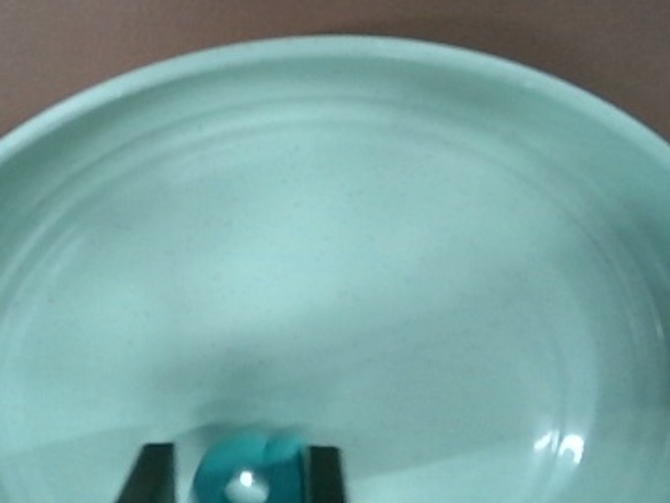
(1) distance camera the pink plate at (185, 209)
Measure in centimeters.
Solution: Not in frame.
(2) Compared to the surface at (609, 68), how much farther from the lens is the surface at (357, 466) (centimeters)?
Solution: 3.4 cm.
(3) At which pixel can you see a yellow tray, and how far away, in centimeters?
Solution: Not found.
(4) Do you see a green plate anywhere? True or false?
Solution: True.
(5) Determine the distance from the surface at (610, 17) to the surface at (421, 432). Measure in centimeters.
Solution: 10.1 cm.
